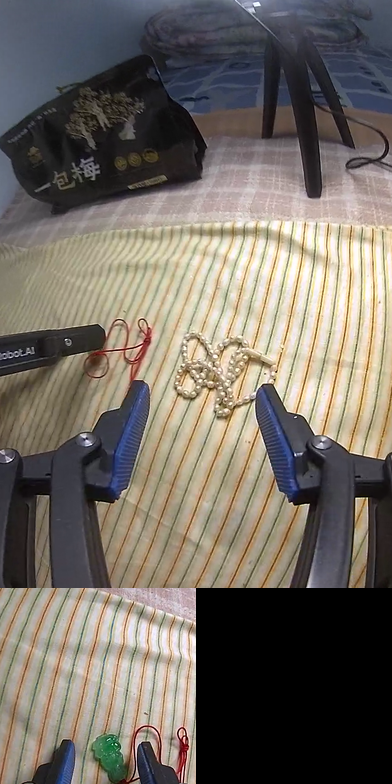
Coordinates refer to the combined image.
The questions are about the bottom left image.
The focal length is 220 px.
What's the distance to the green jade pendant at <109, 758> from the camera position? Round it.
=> about 13 centimeters
